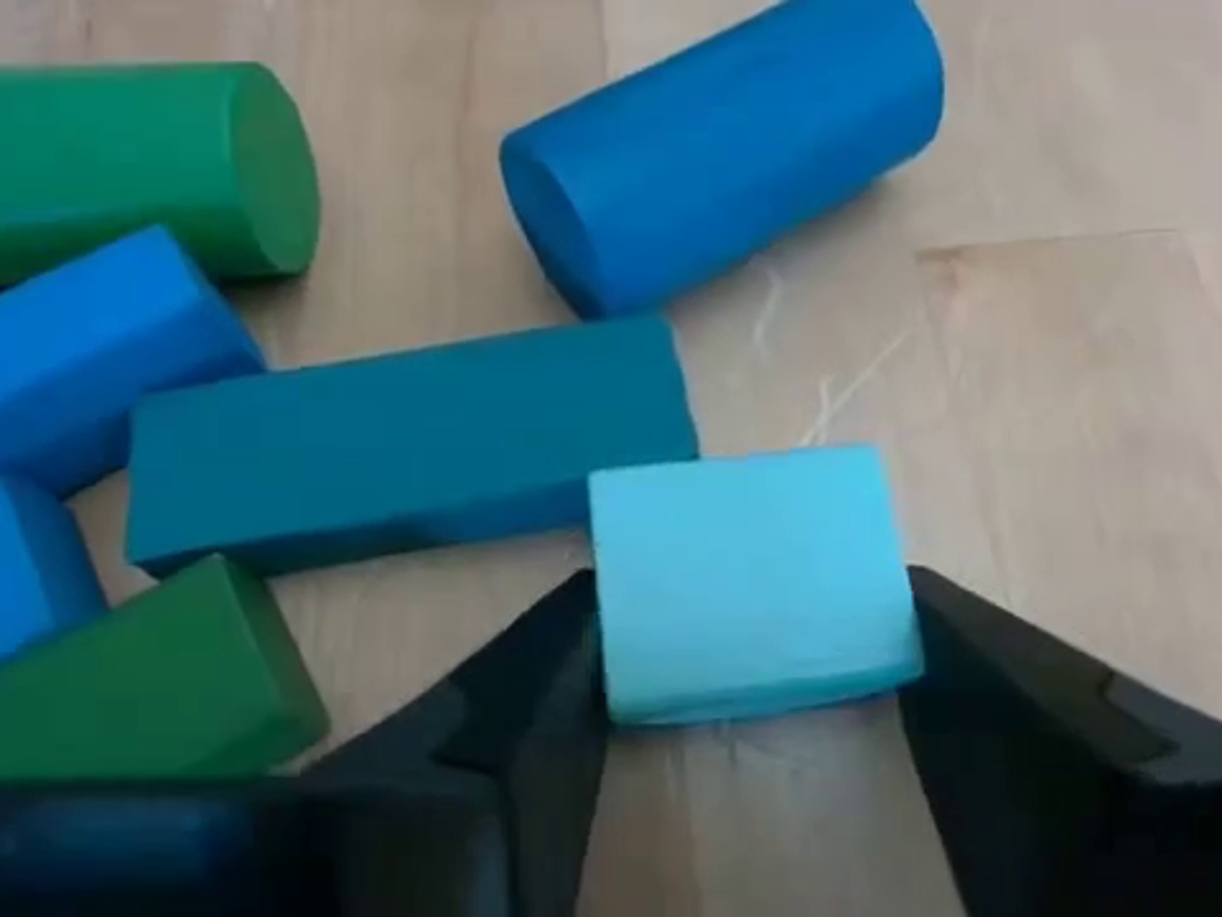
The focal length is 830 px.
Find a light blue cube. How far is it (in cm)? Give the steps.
Position in the image: (752, 574)
Opposite edges: (598, 602), (904, 568)
Apparent size = √((904 − 598)² + (602 − 568)²) = 308 px
Physical size ≈ 3.4 cm
Distance = focal length × physical size / apparent size = 830 × 3.4 / 308 = 9.2 cm
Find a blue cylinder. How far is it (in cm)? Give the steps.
Position in the image: (724, 149)
Opposite edges: (529, 245), (937, 47)
Apparent size = √((937 − 529)² + (245 − 47)²) = 454 px
Physical size ≈ 6.4 cm
Distance = focal length × physical size / apparent size = 830 × 6.4 / 454 = 11.7 cm
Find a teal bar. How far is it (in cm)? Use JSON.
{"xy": [411, 439], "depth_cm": 10.0}
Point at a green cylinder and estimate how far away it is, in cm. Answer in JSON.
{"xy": [70, 169], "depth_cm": 10.5}
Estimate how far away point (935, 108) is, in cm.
12.0
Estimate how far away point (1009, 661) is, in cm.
7.7
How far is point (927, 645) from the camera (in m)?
0.090
